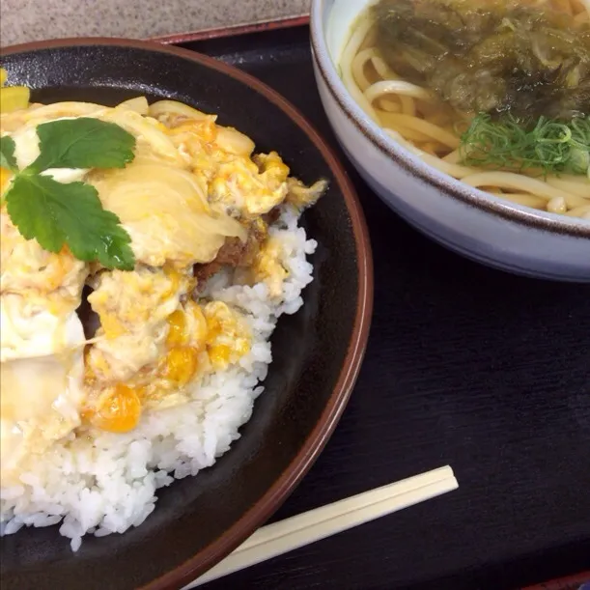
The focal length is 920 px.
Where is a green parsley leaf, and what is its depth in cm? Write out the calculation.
Position in the image: (69, 220)
Edges: (10, 188), (134, 257)
Apparent size = √((134 - 10)² + (257 - 188)²) = 142 px
True size ≈ 5.2 cm
Depth = focal length × true size / apparent size = 920 × 5.2 / 142 = 33.7 cm
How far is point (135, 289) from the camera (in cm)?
34.4
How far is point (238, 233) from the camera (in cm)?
38.4
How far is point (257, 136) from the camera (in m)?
0.427
